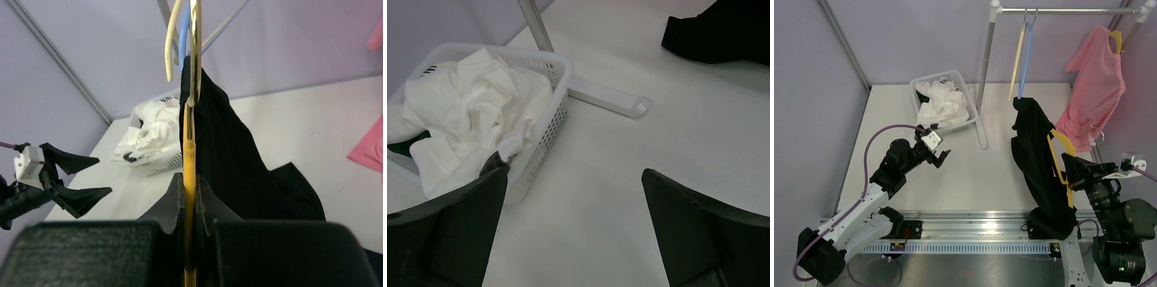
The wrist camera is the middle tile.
### How far is it from the fingertips to the black t-shirt near x=722, y=36?
[a] 1.512 m [b] 0.751 m [c] 0.373 m
[c] 0.373 m

